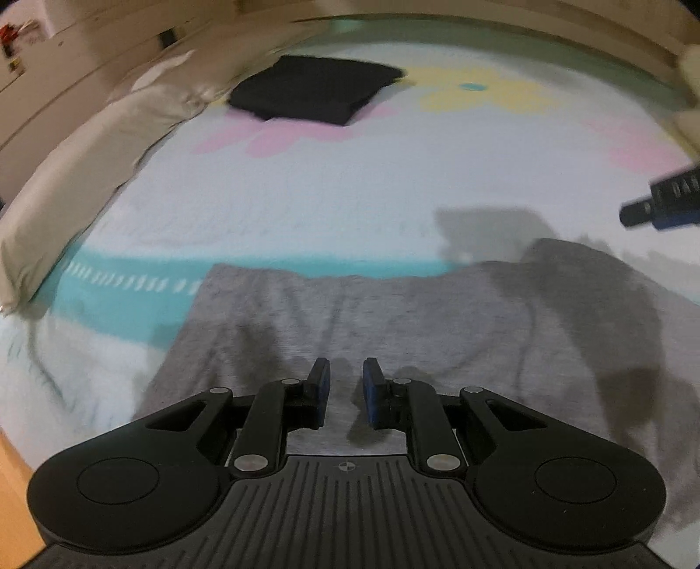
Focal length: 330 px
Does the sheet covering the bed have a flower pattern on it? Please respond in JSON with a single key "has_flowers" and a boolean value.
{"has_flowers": true}
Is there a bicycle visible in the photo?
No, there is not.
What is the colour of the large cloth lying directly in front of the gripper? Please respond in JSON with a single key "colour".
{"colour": "grey"}
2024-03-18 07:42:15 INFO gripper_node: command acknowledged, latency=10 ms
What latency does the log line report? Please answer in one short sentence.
The reported latency is 10 ms.
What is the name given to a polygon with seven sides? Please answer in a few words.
A heptagon.
Where along the depth axis is the folded black garment at 315,89, counting from the camera, in centimeters? Return JSON.
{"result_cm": 45.2}
